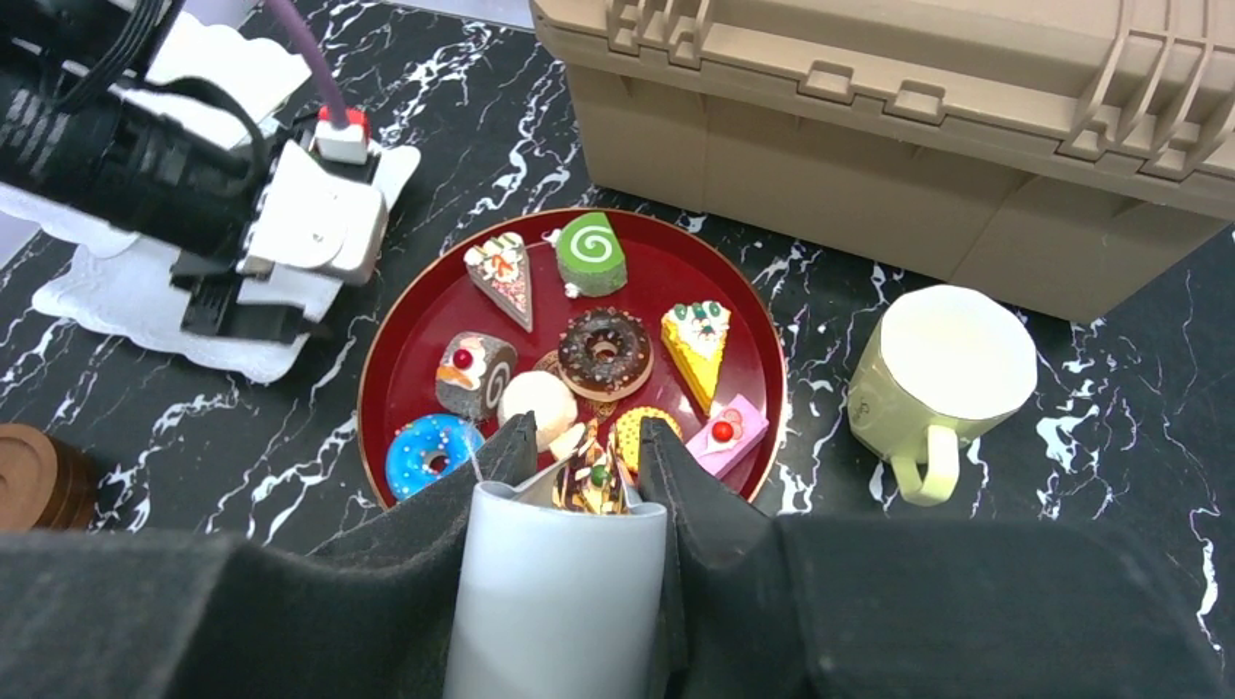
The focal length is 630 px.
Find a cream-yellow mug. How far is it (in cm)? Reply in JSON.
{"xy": [947, 364], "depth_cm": 34.0}
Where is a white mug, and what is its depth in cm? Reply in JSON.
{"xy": [561, 597], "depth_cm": 7.5}
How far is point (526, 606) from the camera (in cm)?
7.4
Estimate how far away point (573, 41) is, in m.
0.39
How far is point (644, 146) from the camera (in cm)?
48.0
